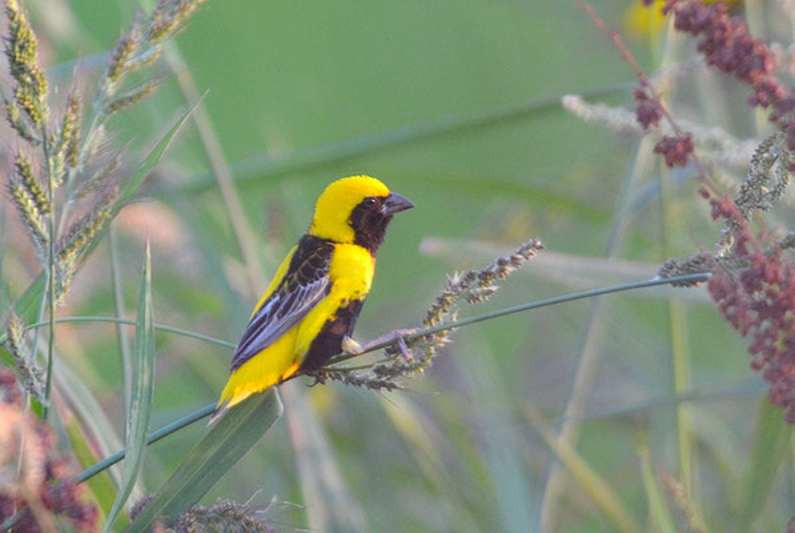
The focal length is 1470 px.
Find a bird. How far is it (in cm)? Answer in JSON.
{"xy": [314, 291], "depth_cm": 54.3}
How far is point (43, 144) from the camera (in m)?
0.417
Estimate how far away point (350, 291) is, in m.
0.561
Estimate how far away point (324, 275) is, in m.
0.553
